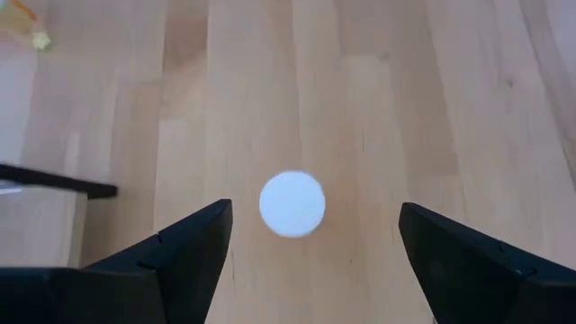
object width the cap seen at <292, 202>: 44 mm
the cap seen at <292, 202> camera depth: 197 mm
